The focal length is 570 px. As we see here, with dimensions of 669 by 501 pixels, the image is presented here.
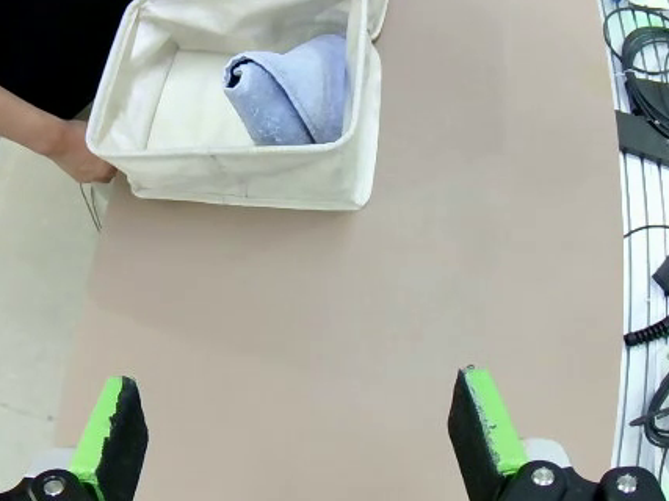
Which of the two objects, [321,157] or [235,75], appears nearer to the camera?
[235,75]

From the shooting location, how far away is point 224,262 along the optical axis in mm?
607

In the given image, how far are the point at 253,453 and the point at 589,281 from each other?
1.294 ft

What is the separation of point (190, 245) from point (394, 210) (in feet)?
0.745

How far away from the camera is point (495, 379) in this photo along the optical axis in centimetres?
54.8

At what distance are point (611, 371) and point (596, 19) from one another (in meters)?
0.455

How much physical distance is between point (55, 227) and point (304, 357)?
4.389 ft

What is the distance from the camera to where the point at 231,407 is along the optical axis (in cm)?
56.1

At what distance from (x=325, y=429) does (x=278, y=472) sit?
0.210 feet

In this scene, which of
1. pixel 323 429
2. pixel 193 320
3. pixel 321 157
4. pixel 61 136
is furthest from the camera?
pixel 61 136

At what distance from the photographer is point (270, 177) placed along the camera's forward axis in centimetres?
55.3

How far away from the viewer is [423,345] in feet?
1.854

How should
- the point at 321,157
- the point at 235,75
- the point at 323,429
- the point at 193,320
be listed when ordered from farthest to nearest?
1. the point at 193,320
2. the point at 323,429
3. the point at 321,157
4. the point at 235,75

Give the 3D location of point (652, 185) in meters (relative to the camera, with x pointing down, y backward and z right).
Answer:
(-0.091, -0.743, 0.470)

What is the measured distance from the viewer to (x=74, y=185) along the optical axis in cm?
164.6

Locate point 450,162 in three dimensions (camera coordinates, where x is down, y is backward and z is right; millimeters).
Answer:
(-98, -621, 130)

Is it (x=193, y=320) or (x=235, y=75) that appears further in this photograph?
(x=193, y=320)

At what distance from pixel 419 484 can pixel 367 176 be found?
32.7cm

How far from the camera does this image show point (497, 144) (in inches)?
24.53

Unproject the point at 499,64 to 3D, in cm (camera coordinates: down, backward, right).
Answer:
(-22.5, -65.4, 20.5)

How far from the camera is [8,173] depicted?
1.695 meters

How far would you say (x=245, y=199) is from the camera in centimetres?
60.7

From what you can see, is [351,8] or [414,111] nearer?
[351,8]
